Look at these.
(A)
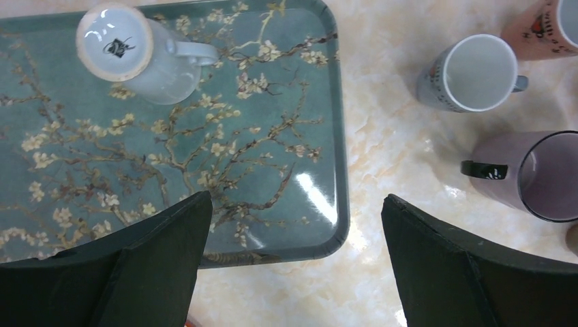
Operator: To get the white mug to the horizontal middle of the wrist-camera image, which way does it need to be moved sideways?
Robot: Right.
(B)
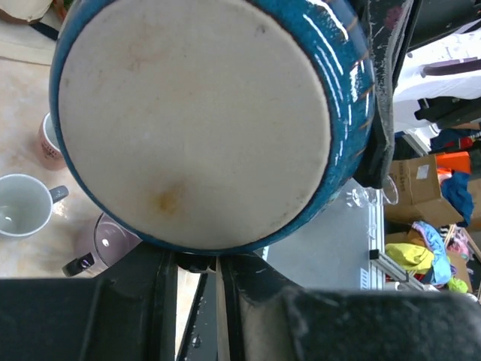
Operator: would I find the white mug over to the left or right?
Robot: Left.
